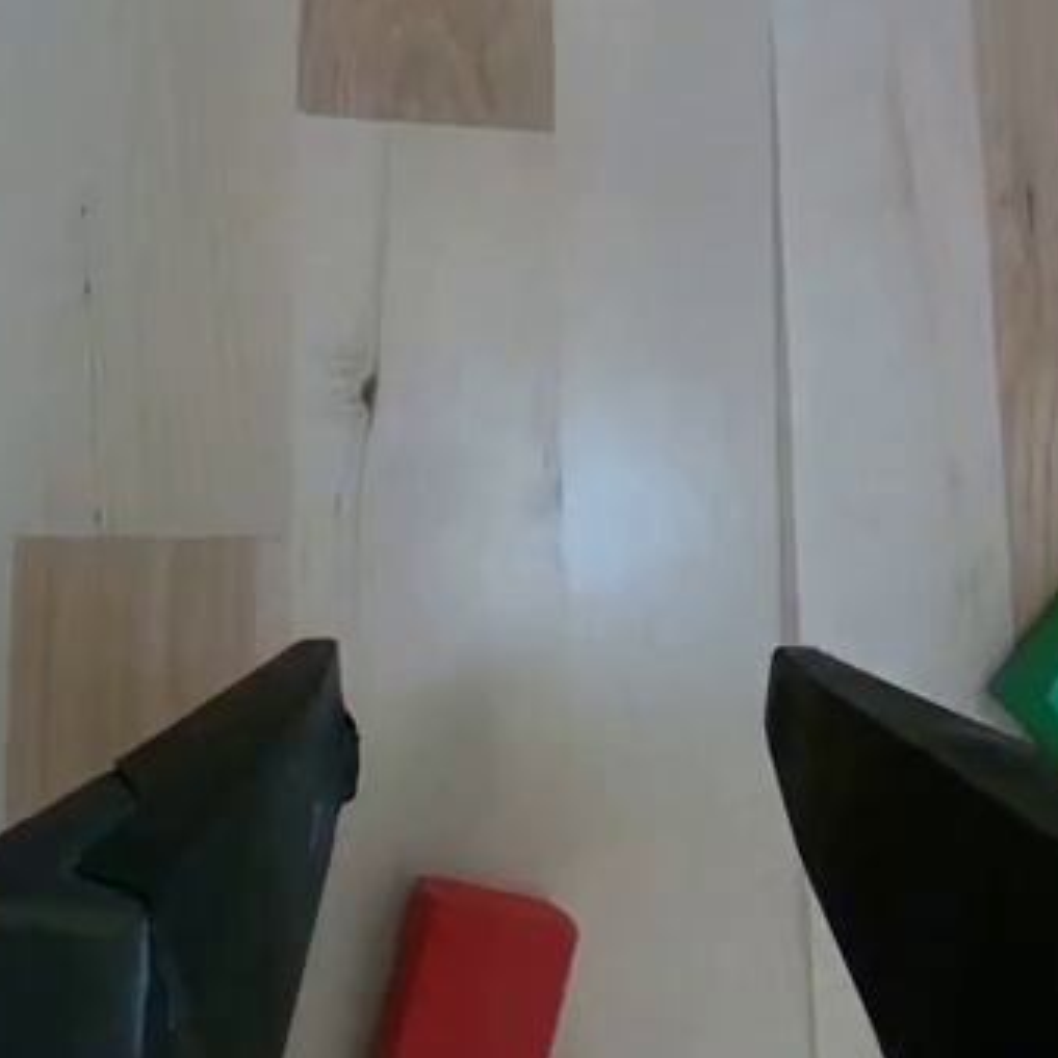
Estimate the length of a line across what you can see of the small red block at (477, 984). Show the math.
Real span ≈ 2.6 cm
Edge pixels: (394, 968), (562, 1002)
Apparent span = sqrt((562 - 394)^2 + (1002 - 968)^2) = 171 px
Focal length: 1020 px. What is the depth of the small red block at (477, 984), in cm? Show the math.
Depth = focal length * real span / apparent span = 1020 * 2.6 / 171 = 15.5 cm
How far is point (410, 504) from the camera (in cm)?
17.1
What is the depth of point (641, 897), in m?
0.17
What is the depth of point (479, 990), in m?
0.15
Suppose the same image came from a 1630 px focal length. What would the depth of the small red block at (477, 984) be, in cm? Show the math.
Depth = focal length * real span / apparent span = 1630 * 2.6 / 171 = 24.8 cm
